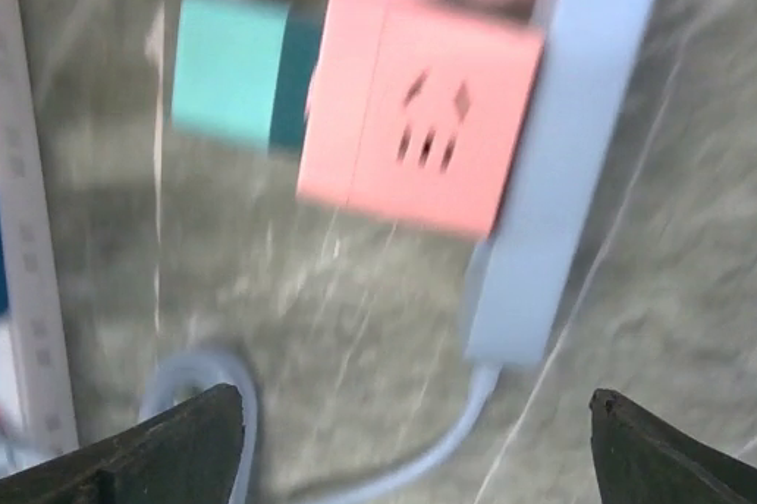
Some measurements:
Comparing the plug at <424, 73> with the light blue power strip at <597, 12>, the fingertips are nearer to the plug.
